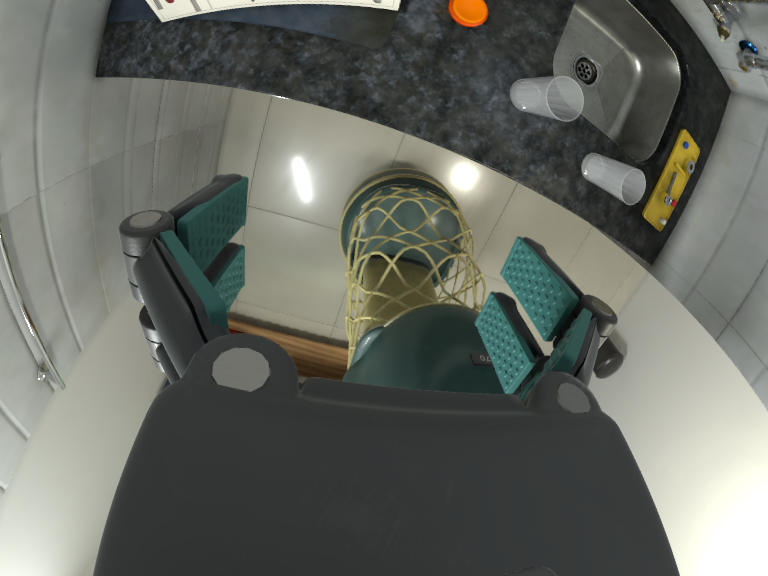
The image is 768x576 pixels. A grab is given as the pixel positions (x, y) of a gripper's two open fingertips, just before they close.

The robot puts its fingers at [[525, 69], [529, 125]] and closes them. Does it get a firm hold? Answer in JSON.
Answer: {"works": false, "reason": "slips"}

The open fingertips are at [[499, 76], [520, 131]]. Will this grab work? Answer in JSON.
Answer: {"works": false, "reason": "misses"}

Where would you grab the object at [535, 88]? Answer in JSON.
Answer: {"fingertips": [[537, 69], [541, 124]]}

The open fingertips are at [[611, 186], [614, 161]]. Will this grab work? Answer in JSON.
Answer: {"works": false, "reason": "finger_hits_object"}

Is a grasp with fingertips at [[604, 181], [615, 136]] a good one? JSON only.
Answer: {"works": false, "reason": "slips"}

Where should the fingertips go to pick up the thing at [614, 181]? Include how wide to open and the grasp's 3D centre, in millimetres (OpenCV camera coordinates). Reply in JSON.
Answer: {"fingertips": [[607, 200], [619, 157]], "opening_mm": 84, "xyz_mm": [411, -195, 423]}

